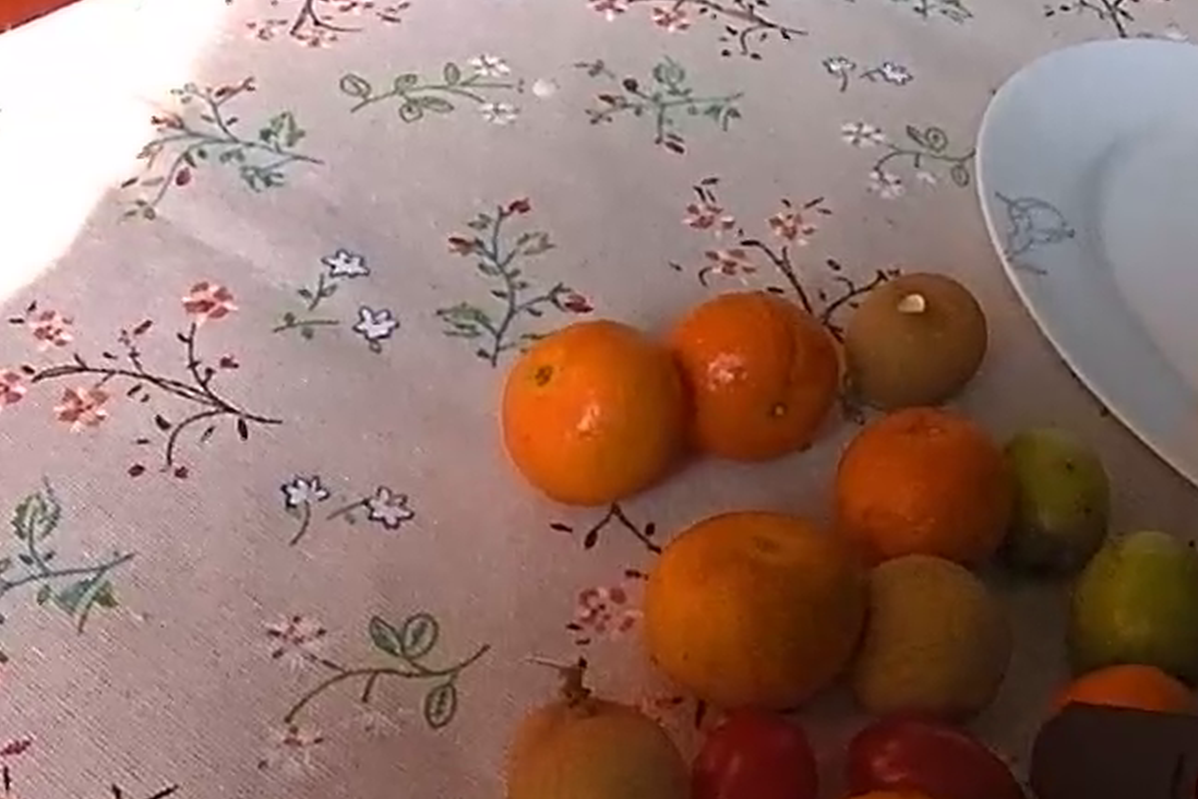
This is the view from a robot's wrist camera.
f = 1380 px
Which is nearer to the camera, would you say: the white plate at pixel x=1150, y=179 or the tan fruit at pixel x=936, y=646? The tan fruit.
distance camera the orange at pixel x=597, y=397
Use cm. Roughly 23.4 cm.
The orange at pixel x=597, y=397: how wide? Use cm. Roughly 3.3 cm.
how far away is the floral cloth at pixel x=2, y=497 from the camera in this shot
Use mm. Roughly 232 mm.
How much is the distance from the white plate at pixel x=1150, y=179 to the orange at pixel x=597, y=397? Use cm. Roughly 19.4 cm.
